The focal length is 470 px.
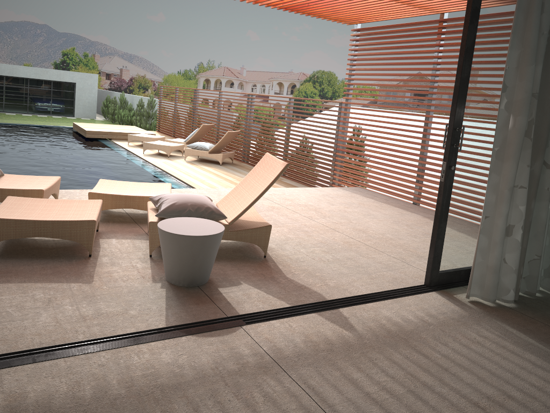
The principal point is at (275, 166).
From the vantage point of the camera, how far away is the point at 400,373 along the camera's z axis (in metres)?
2.44

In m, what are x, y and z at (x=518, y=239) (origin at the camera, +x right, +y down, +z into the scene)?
(1.78, 0.53, 3.46)

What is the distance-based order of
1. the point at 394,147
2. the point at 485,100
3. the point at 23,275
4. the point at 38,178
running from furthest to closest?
the point at 394,147, the point at 38,178, the point at 485,100, the point at 23,275

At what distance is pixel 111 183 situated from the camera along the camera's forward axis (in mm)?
5086

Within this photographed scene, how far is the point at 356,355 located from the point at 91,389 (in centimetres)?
134

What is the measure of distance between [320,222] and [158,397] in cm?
358

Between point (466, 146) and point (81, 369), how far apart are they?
9.89 ft

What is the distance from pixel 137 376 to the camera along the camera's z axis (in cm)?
219

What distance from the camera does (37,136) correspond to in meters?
13.0

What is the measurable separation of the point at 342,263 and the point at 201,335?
1.82m

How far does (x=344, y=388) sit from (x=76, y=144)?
11.5 metres

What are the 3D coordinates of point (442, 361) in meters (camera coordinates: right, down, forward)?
(0.92, 1.07, 2.61)

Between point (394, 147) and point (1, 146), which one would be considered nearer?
point (1, 146)

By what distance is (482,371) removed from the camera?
2.55 m

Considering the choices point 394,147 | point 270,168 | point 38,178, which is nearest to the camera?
point 270,168

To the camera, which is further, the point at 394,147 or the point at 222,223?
the point at 394,147

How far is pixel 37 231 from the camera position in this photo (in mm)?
3526

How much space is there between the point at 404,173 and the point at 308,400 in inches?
223

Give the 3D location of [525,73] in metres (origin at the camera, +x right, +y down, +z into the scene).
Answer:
(1.72, -0.64, 3.27)

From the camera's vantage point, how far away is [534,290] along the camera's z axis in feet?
12.2

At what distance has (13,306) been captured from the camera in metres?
2.77

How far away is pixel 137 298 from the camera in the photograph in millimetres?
3034

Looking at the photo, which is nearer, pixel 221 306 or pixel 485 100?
pixel 221 306
